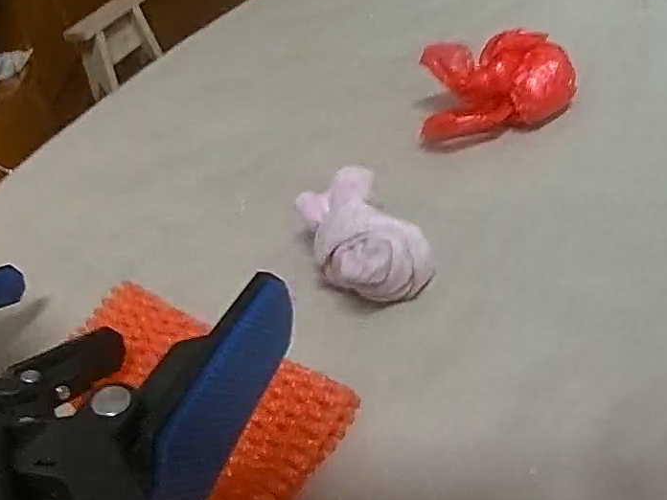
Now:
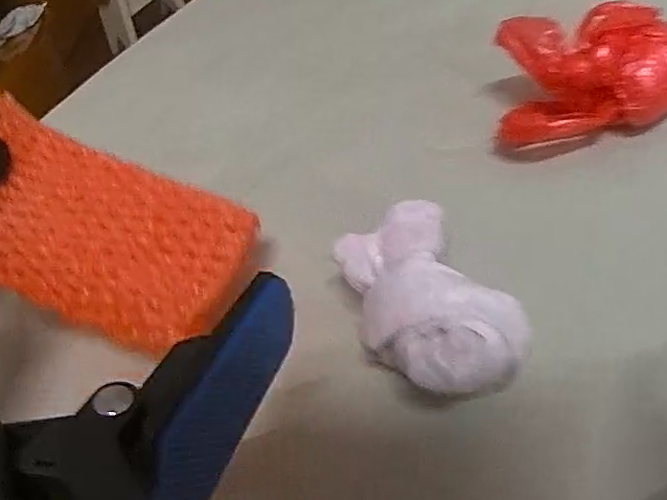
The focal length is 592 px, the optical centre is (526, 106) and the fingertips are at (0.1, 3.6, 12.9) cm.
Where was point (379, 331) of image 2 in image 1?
[324, 253]
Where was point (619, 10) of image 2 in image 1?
[515, 35]
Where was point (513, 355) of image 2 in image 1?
[415, 264]
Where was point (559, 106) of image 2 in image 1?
[468, 110]
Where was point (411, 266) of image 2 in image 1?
[347, 206]
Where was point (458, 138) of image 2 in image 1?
[393, 139]
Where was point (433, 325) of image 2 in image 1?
[358, 238]
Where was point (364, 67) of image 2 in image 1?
[324, 92]
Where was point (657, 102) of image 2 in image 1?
[545, 104]
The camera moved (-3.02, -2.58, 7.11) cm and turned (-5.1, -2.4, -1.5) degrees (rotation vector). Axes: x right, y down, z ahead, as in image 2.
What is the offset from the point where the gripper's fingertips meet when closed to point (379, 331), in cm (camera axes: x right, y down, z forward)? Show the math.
Same point in image 1: (324, 253)
Lens distortion: large, but it mostly cancels out here
With the camera's turn undone = (324, 253) rotated by (5.1, 2.4, 1.5) degrees = (352, 192)
Disparity in y = 192 − 331 = -139 px
Pixels from centre = 192 − 106 = 86 px
Depth = (focal length × move down − pixels from centre × move ahead) ÷ disparity = (592 × (-2.58) − 86 × 7.11) ÷ (-139) = (-1527.36 − 611.46) ÷ (-139) = -2138.82 ÷ (-139) = 15.4 cm
Right of the camera ≈ -4.1 cm
Down from the camera ≈ 6.3 cm
Offset = (right, down, depth) − fingertips = (-4.1, 6.3, 15.4) − (0.1, 3.6, 12.9) = (-4.2, 2.7, 2.5) cm
Between the fingers? no
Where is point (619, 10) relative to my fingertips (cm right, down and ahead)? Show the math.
Same point in image 1: (515, 35)
Lens distortion: small
With the camera's turn undone = (515, 35) rotated by (5.1, 2.4, 1.5) degrees = (542, -19)
Disparity in x = 542 − 619 = -77 px
Pixels from centre = 542 − 526 = 16 px
Depth = (focal length × move right − pixels from centre × move ahead) ÷ disparity = (592 × (-3.02) − 16 × 7.11) ÷ (-77) = (-1787.84 − 113.76) ÷ (-77) = -1901.6 ÷ (-77) = 24.7 cm
Right of the camera = (x − centre x) × depth ÷ focal length = (619 − 526) × 24.7 ÷ 592 = 3.9 cm
Down from the camera = (y − centre y) × depth ÷ focal length = (10 − 106) × 24.7 ÷ 592 = -4.0 cm
Offset = (right, down, depth) − fingertips = (3.9, -4.0, 24.7) − (0.1, 3.6, 12.9) = (3.8, -7.6, 11.8) cm
Between the fingers? no
